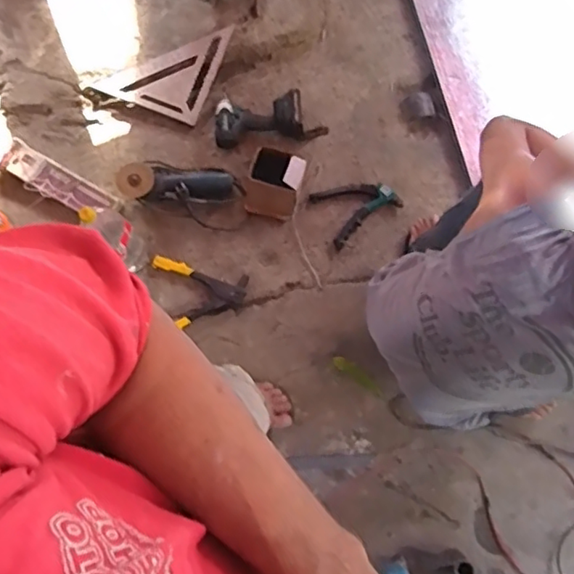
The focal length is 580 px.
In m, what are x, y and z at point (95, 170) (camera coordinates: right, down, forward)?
(-0.519, -0.317, 1.542)

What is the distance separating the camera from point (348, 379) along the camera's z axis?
145.2cm

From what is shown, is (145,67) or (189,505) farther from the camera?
(145,67)

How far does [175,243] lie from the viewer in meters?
1.469

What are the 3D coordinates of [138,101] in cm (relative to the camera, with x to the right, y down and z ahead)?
(-42.1, -52.3, 159.5)

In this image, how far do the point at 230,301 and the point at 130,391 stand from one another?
1.137m

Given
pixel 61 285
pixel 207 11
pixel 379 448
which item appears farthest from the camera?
pixel 207 11

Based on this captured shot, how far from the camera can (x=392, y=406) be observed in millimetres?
1456

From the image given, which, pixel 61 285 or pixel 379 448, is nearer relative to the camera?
pixel 61 285

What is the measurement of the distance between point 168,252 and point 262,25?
721 millimetres

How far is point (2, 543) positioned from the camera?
190 mm

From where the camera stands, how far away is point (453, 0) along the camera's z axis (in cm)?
173.6

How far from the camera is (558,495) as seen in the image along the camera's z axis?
1.468 meters

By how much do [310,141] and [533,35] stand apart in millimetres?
813

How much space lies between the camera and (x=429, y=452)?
1455 millimetres

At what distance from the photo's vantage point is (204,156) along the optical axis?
1.572 meters

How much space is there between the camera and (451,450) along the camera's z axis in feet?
4.768

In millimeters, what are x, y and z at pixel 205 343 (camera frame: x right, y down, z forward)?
(-205, 140, 1471)

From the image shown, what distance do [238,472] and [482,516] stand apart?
1.282 meters

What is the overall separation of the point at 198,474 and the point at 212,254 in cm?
113.0

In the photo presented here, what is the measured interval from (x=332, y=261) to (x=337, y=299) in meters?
0.109

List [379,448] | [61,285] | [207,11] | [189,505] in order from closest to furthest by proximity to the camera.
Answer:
[61,285] < [189,505] < [379,448] < [207,11]

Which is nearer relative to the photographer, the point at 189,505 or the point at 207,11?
the point at 189,505
